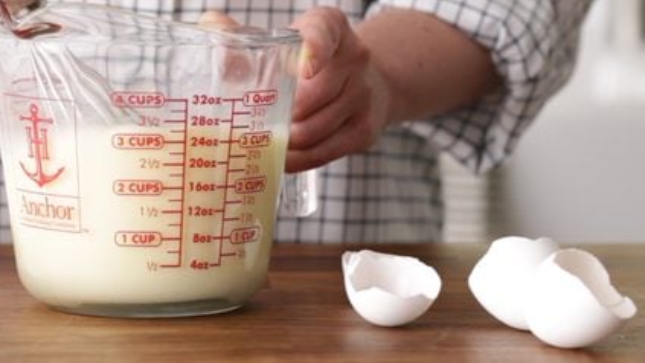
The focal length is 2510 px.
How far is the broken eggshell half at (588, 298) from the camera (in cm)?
111.4
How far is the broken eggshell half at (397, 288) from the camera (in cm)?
117.0
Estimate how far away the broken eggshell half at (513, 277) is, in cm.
115.1
